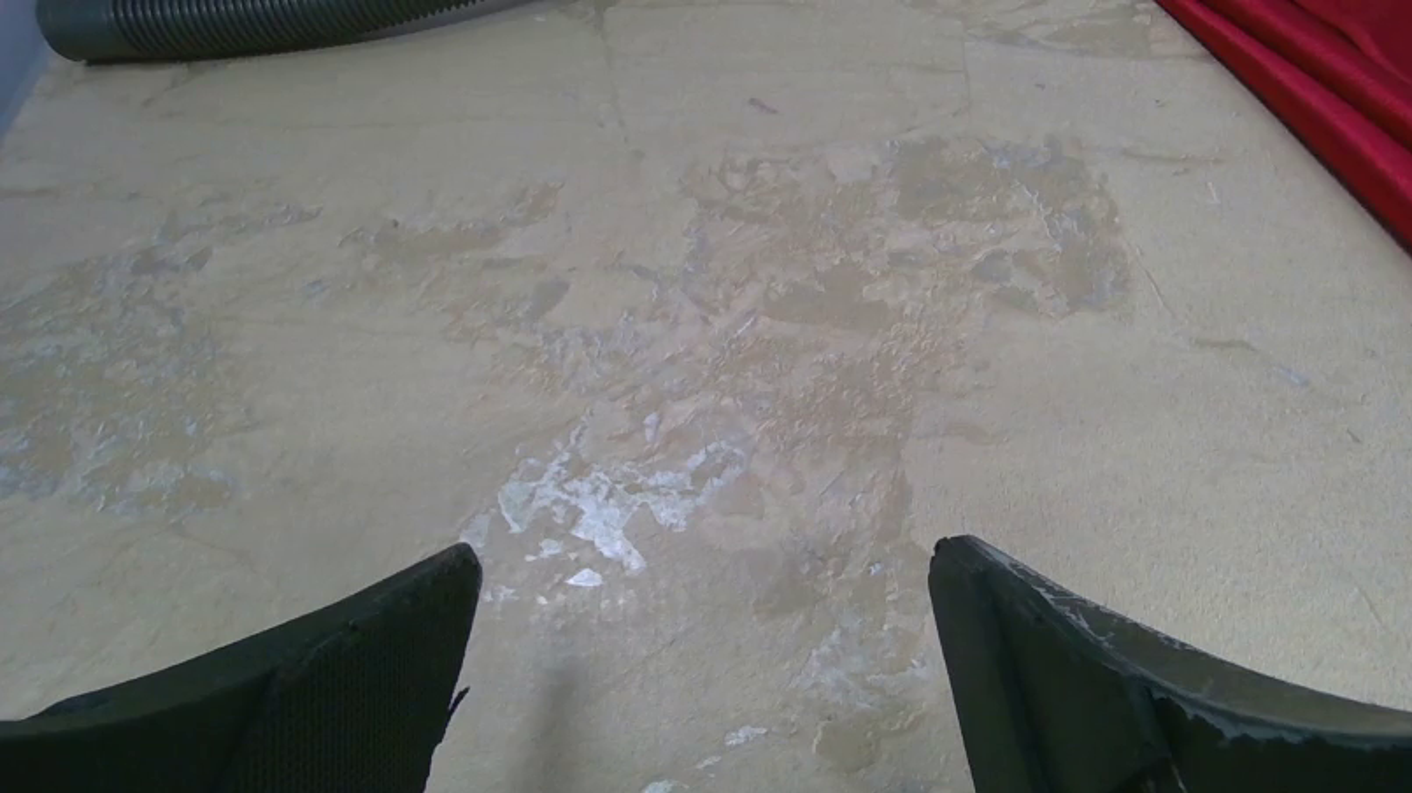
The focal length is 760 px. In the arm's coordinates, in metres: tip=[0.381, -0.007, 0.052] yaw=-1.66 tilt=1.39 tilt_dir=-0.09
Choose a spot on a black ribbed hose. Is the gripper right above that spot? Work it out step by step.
Black ribbed hose: at (214, 35)
Spot straight below the gripper: (727, 620)
Error right in the image ≈ -0.201 m
Error up in the image ≈ 0.223 m
Image right, in the arm's axes = (cos(yaw), sin(yaw)) = (cos(-1.66), sin(-1.66)) = (-0.089, -0.996)
Image up, in the arm's axes = (-sin(yaw), cos(yaw)) = (0.996, -0.089)
Move = error right × image right + error up × image up = -0.201 × (-0.089, -0.996) + 0.223 × (0.996, -0.089) = (0.240, 0.180) m
Goal = tip + move = (0.381, -0.007) + (0.240, 0.180) = (0.621, 0.173) m
Distance to move = √(0.240² + 0.180²) = 0.300 m
Lined up (within 0.02 m)? 0.300 ≥ 0.02, so no
